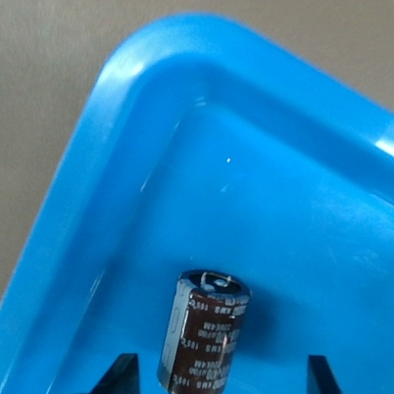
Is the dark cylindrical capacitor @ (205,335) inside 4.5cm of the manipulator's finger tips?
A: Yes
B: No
A
